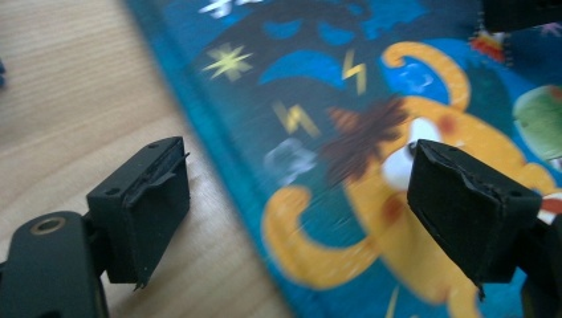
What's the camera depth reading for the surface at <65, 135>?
Around 10 cm
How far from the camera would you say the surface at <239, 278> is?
Around 9 cm
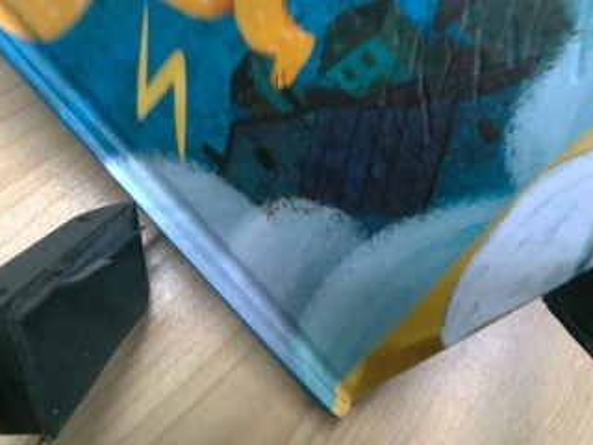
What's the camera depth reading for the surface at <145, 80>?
Around 9 cm
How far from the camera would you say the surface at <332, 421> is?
Around 10 cm
